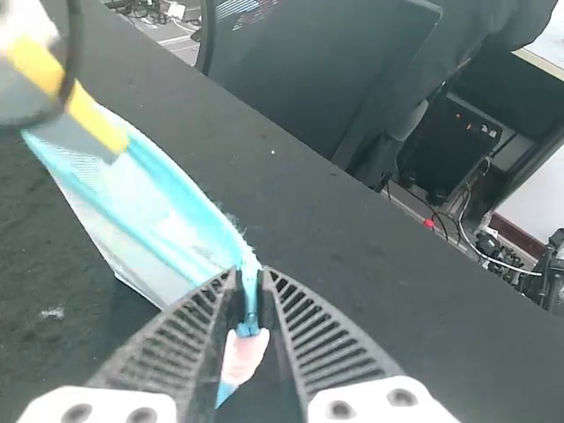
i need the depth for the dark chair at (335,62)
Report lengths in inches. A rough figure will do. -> 26 in
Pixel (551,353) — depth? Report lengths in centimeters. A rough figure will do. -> 41 cm
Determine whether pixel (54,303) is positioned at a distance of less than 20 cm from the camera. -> no
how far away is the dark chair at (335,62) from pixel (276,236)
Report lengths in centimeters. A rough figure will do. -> 38 cm
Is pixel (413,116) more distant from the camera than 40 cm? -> yes
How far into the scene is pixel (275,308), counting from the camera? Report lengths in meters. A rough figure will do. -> 0.11 m
